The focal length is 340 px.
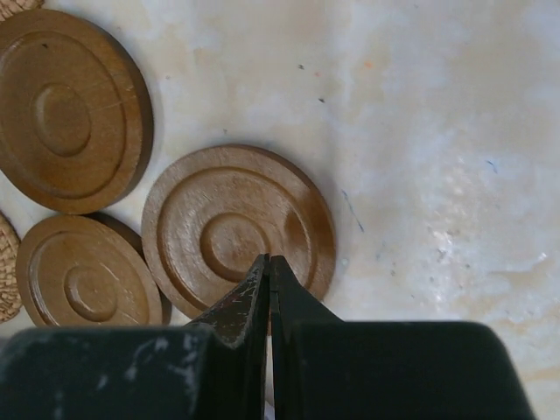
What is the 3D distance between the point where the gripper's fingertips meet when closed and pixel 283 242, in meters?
0.029

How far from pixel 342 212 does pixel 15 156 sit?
0.639 ft

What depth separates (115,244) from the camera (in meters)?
0.201

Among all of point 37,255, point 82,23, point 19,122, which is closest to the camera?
point 82,23

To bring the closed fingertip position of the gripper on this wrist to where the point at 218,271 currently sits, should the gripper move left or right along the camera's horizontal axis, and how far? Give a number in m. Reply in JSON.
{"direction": "left", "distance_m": 0.031}

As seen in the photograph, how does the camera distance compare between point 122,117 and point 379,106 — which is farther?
point 122,117

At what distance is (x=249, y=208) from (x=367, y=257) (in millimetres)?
66

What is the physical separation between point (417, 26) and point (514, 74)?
4.5cm

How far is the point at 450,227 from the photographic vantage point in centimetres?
16.6

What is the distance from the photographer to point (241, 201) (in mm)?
176

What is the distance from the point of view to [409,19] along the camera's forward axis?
0.146 metres

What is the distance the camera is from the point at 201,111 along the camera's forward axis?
7.02 inches

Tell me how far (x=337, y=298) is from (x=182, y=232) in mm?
94

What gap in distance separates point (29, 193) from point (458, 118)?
239mm

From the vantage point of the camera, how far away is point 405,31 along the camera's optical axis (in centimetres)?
14.8

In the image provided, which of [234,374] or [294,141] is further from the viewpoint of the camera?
[294,141]

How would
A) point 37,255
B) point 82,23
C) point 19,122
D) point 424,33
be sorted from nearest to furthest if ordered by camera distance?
point 424,33 → point 82,23 → point 19,122 → point 37,255

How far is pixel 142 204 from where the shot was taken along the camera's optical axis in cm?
20.2

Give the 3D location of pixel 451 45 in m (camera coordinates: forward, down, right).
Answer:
(0.145, -0.072, 0.073)

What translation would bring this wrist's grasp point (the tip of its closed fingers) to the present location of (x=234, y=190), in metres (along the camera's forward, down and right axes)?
(0.026, -0.032, -0.020)

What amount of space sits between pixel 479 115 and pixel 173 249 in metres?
0.168

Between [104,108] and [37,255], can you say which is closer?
[104,108]

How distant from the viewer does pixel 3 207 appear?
22.8cm

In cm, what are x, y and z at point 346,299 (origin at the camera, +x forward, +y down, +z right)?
(18.8, 4.8, 3.7)

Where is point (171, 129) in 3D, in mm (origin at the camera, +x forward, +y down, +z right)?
(185, -45, -58)

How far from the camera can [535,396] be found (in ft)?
0.585

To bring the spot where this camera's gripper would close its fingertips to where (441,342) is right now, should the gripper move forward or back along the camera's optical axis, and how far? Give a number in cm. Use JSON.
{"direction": "back", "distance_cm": 11.6}
